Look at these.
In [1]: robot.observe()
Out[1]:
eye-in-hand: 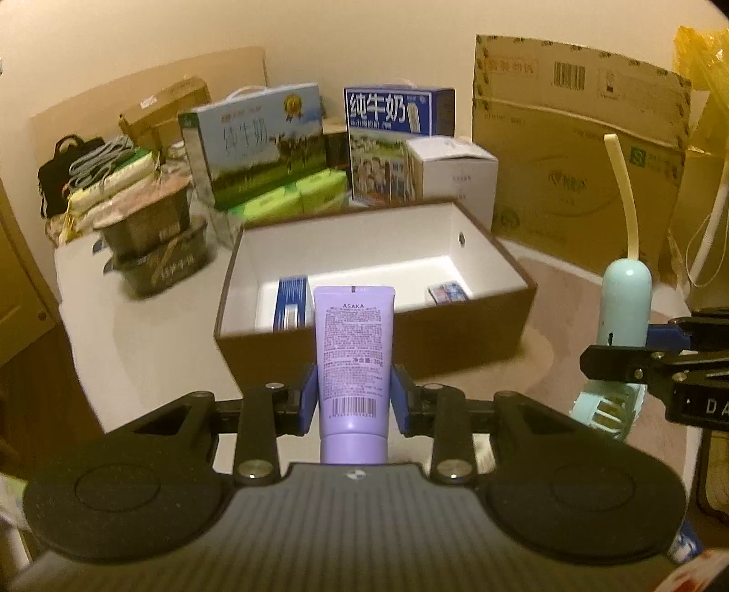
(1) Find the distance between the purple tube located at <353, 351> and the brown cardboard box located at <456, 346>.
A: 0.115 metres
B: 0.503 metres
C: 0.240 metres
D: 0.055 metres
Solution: C
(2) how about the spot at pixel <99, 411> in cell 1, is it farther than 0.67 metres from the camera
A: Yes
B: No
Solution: B
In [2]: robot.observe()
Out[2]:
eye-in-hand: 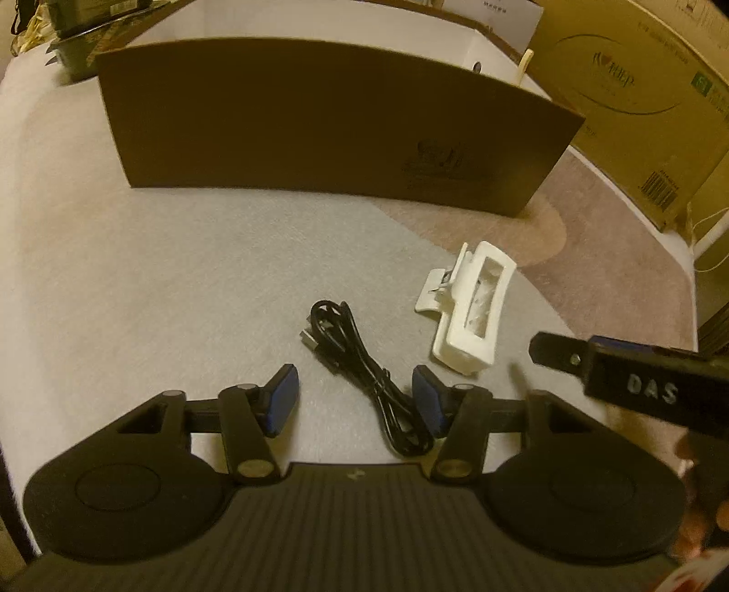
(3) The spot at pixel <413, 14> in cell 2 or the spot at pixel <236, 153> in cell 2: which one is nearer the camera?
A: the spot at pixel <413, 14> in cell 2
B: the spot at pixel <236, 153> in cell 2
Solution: B
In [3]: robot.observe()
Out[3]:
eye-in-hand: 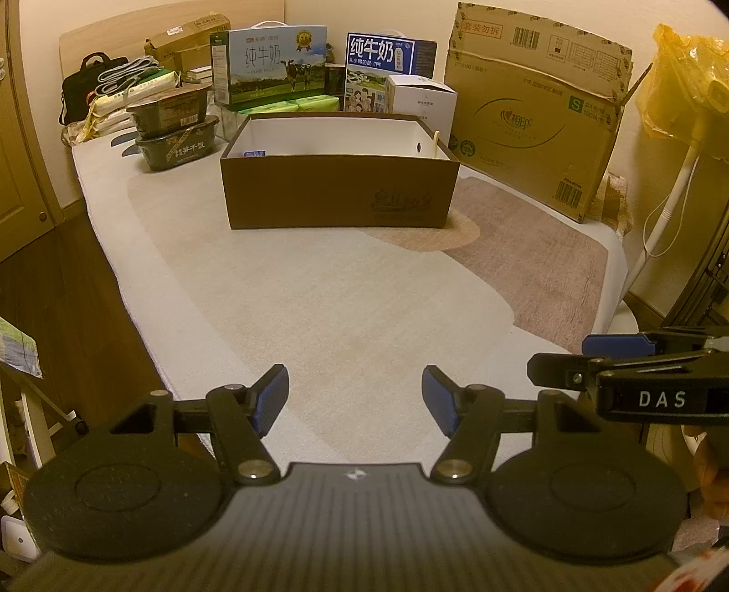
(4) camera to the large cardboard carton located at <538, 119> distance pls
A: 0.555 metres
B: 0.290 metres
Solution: A
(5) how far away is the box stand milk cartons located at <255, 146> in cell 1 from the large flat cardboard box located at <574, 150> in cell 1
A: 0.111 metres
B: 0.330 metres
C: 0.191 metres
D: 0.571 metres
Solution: D
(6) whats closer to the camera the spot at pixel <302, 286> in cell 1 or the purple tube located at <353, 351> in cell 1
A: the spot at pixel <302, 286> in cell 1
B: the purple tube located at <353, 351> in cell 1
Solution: B
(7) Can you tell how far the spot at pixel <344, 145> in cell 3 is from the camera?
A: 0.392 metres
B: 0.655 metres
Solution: B
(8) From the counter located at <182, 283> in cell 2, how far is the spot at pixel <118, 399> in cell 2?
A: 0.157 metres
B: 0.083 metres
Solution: B
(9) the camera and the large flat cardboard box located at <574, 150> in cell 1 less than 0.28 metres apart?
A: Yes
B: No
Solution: B
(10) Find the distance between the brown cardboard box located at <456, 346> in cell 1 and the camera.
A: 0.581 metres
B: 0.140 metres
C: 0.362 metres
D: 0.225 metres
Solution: C
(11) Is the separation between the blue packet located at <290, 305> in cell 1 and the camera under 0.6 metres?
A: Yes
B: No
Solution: A
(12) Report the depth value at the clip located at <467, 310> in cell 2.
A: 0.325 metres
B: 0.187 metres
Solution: B
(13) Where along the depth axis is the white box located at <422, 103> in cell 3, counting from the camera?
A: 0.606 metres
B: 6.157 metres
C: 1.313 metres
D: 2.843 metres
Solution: A
